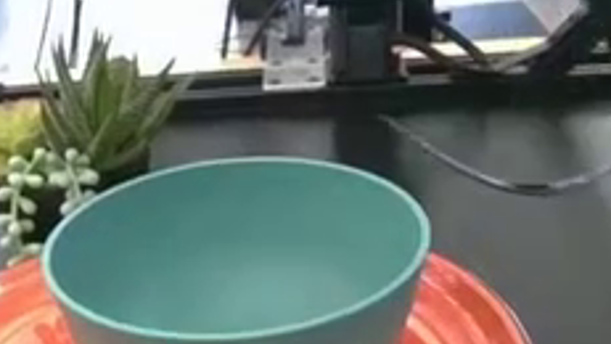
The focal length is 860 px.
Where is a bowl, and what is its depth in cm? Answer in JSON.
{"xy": [234, 265], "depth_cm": 39.8}
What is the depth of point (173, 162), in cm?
62.0
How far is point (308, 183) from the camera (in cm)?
38.4
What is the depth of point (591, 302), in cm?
41.6
